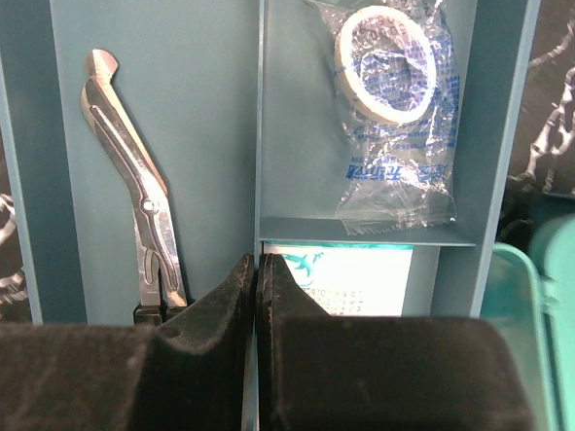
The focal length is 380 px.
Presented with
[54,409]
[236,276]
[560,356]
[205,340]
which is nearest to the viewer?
[54,409]

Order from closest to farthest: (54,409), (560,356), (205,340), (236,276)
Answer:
1. (54,409)
2. (205,340)
3. (236,276)
4. (560,356)

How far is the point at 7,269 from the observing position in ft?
1.113

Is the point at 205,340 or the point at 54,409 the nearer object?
the point at 54,409

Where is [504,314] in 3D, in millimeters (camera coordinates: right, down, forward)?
(135, 62, 238)

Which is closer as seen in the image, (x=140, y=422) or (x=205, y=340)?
(x=140, y=422)

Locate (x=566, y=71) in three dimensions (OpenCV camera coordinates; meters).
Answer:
(0.229, -0.118, 0.315)

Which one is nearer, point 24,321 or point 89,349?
point 89,349

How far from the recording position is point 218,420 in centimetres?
6.5

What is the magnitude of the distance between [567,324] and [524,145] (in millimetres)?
153

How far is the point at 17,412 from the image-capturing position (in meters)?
0.028

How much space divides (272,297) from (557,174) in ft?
1.094

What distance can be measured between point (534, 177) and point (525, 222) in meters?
0.039

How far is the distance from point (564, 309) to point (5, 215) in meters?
0.438

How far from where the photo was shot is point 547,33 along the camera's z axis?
31.0 centimetres

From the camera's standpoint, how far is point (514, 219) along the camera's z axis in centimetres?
33.4

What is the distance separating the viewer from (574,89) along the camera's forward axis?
31.7 cm

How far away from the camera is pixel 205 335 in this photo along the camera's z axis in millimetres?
71

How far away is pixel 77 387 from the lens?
0.096ft

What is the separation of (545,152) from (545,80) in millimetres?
59

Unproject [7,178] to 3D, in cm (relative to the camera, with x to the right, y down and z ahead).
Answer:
(-24.5, -3.2, 32.6)

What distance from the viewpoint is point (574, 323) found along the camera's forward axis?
251mm

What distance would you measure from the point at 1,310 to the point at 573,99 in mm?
535
